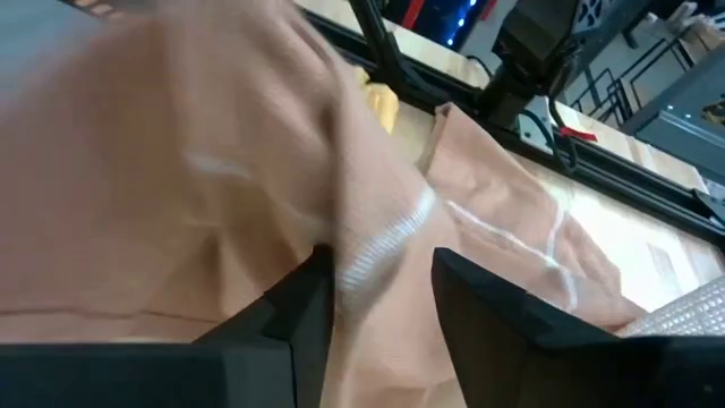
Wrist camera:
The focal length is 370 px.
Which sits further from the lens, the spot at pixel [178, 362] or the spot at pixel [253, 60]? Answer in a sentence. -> I'd go with the spot at pixel [253, 60].
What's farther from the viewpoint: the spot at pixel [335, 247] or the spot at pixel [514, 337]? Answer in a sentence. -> It's the spot at pixel [335, 247].
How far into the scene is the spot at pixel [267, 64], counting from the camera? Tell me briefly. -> Maybe 0.121 m.
